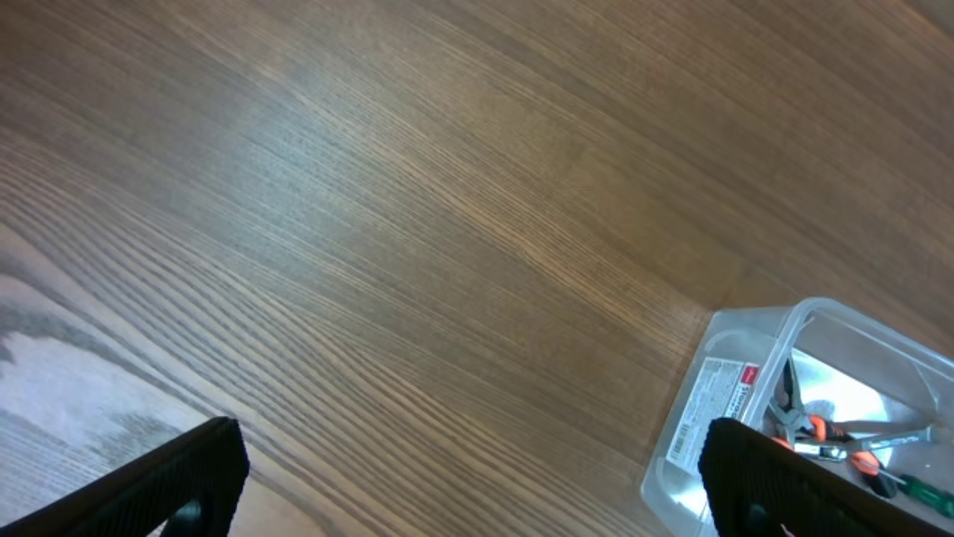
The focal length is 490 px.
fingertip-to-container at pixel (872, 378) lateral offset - Right: 12.9 inches.
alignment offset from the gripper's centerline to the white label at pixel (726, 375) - Right: 6.6 inches / down: 5.3 inches.
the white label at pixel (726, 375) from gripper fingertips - 11.3 inches.
